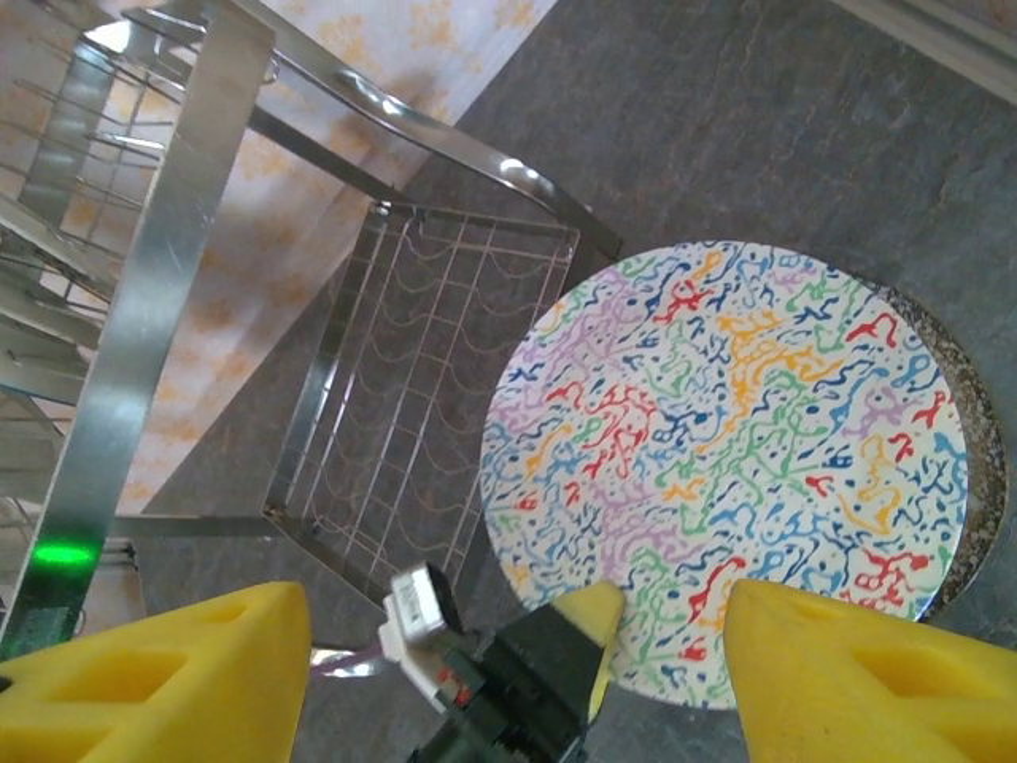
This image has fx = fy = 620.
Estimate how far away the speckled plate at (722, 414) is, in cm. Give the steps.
Real span ≈ 25.2 cm
Opposite edges: (503, 568), (933, 360)
Apparent span = √((933 − 503)² + (568 − 360)²) = 478 px
Distance from the camera = focal length × real span ÷ apparent span = 620 × 25.2 ÷ 478 = 32.7 cm
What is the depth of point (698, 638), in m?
0.314
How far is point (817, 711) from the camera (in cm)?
6.8
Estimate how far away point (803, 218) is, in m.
0.470
